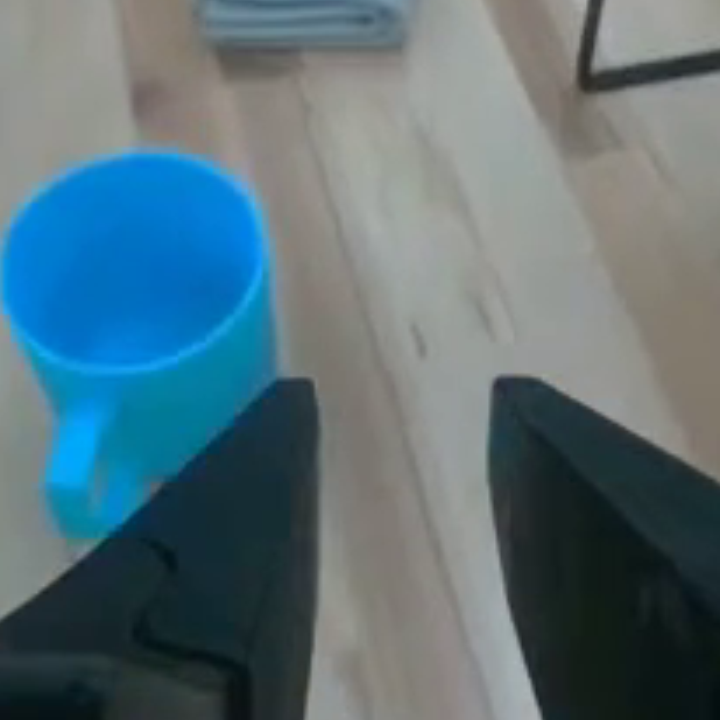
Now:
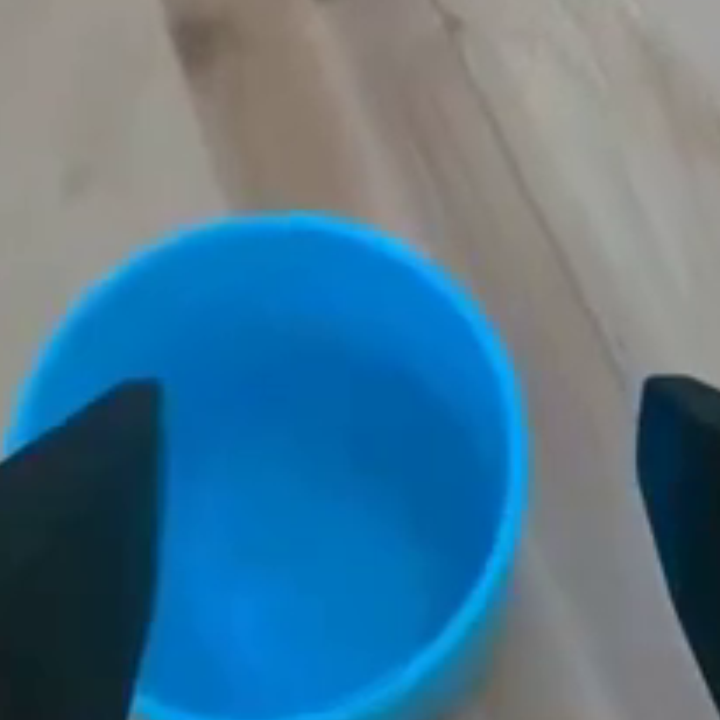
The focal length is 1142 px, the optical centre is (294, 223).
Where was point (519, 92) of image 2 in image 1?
[339, 151]
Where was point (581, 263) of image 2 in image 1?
[357, 251]
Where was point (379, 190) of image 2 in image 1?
hidden
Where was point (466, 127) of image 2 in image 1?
[303, 167]
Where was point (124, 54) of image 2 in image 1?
[96, 101]
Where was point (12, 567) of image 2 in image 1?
on the gripper
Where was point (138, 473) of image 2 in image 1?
on the gripper
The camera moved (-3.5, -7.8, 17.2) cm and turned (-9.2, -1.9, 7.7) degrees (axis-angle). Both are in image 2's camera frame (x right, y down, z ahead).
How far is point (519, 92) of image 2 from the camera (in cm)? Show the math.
Same point in image 1: (339, 151)
Lens distortion: small
Without the rotation = (339, 151) rotated by (9.2, 1.9, -7.7) degrees = (356, -45)
Shift in x = 356 - 519 = -163 px
Pixels from centre = 356 - 294 = 62 px
Depth = (focal length * move right - pixels from centre * move ahead) / shift = (1142 * (-3.5) - 62 * 17.2) / (-163) = (-3997 - 1066.4) / (-163) = -5063.4 / (-163) = 31.1 cm
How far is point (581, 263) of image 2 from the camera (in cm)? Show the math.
Same point in image 1: (357, 251)
Lens distortion: small
Without the rotation = (357, 251) rotated by (9.2, 1.9, -7.7) degrees = (387, 56)
Shift in y = 56 - 263 = -207 px
Pixels from centre = 56 - 223 = -167 px
Depth = (focal length * move down - pixels from centre * move ahead) / shift = (1142 * (-7.8) - (-167) * 17.2) / (-207) = (-8907.6 - (-2872.4)) / (-207) = -6035.2 / (-207) = 29.2 cm
